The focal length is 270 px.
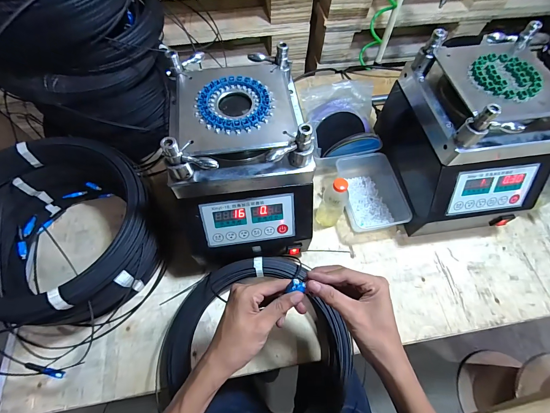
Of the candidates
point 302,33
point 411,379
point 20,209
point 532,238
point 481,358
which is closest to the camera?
point 411,379

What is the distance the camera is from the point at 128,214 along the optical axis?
1.441 feet

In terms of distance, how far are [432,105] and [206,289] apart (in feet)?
1.685

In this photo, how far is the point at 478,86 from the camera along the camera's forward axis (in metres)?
0.430

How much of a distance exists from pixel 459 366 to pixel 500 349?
0.845 feet

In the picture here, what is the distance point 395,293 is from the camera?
0.553 metres

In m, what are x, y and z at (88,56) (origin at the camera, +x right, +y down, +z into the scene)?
(-0.335, -0.269, 0.478)

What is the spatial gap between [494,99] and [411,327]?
1.381 ft

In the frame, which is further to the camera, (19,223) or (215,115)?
(19,223)

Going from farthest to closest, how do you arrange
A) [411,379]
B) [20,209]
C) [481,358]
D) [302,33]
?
[481,358], [302,33], [20,209], [411,379]

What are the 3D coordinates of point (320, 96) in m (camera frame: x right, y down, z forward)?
(0.103, -0.248, 0.605)

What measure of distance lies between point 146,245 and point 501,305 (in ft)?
2.289

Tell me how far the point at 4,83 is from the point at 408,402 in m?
0.807

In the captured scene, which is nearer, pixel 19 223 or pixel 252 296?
pixel 252 296

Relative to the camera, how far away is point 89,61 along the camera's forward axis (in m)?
0.482

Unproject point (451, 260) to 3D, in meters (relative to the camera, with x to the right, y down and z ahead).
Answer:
(0.381, 0.116, 0.588)

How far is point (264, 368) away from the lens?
486 mm

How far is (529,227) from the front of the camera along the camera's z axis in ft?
2.049

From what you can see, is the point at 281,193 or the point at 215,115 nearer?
the point at 215,115

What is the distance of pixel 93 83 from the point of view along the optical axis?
0.510 metres

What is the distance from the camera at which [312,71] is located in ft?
3.078

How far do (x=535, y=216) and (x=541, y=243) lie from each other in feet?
0.208

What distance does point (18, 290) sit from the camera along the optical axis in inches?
19.52
